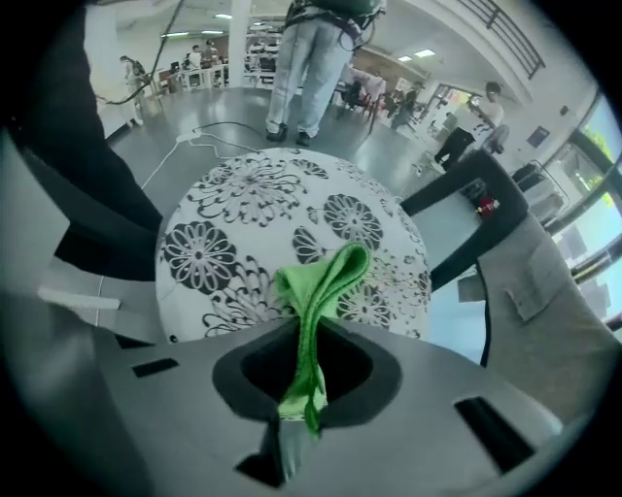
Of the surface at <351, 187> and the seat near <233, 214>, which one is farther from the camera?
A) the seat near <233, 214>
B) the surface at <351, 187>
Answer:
B
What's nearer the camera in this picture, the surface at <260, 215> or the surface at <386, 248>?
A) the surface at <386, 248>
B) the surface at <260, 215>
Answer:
B
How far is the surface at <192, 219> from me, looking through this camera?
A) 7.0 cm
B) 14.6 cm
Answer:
B
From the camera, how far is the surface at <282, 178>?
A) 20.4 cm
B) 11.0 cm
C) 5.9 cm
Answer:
A
